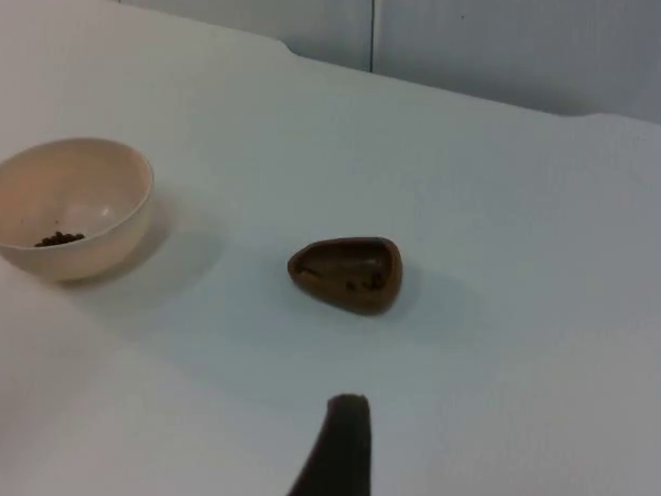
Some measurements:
Of the spot at pixel (x=98, y=440) and the bowl at pixel (x=70, y=206), the more remote from the camera is the bowl at pixel (x=70, y=206).
